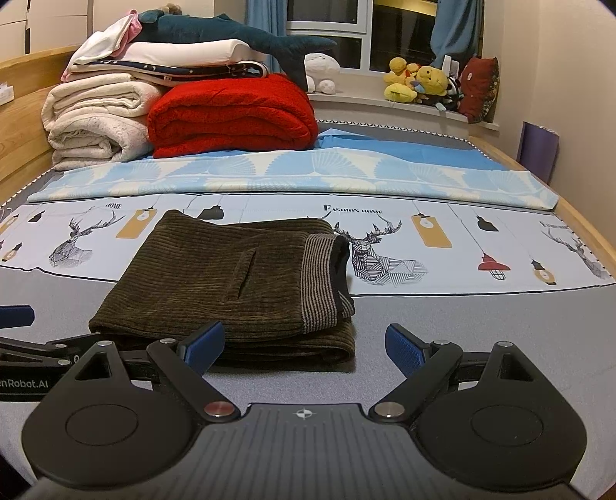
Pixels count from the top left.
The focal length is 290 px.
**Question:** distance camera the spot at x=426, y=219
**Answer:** 0.575 m

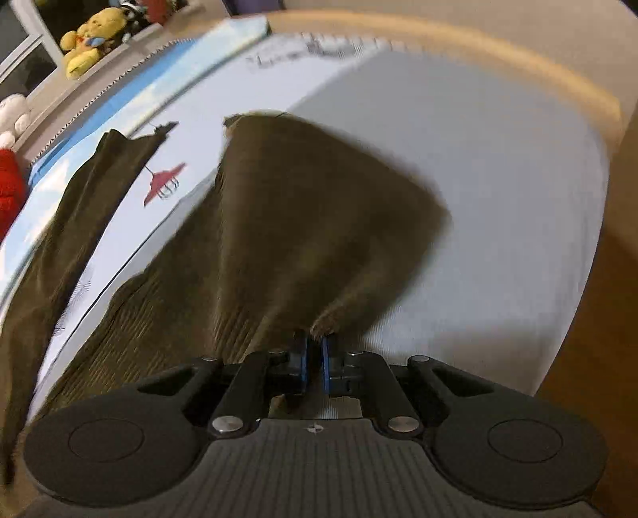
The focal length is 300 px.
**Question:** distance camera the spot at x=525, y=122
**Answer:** 0.273 m

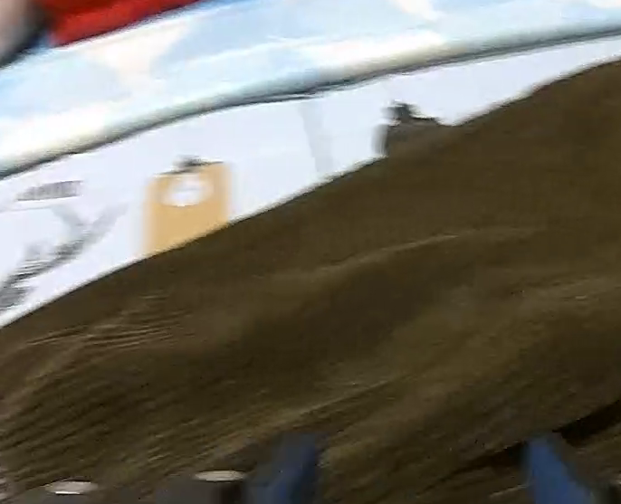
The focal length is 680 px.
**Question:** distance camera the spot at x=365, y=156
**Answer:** 0.464 m

